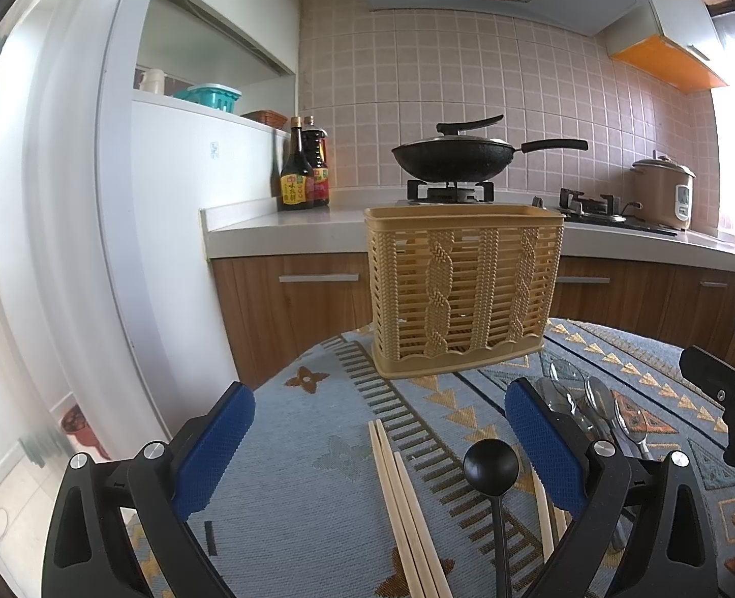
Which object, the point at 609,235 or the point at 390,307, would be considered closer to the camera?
the point at 390,307

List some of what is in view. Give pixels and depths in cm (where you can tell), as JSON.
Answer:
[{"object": "white wall", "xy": [75, 215]}, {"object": "tan slatted utensil basket", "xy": [464, 286], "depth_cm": 25.3}, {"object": "black ladle", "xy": [492, 467], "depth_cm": 16.1}]

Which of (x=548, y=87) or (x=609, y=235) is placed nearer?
(x=609, y=235)

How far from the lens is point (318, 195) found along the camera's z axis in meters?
0.89

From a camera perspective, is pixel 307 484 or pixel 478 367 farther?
pixel 478 367

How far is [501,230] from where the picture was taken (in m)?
0.24

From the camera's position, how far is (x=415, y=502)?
0.525 ft

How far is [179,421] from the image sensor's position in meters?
0.43

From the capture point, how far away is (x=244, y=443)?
0.693ft

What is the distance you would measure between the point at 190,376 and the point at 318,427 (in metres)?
0.37

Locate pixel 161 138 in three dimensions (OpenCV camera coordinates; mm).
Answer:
(-332, -255, 371)

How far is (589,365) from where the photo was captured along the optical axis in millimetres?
259

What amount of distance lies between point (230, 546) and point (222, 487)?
0.05 metres

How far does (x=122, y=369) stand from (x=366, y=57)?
1125 millimetres

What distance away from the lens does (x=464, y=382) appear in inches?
10.51

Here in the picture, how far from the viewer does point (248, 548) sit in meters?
0.13

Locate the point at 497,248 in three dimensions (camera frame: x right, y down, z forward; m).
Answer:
(0.108, -0.042, 0.242)

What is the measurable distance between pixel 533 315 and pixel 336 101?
992mm
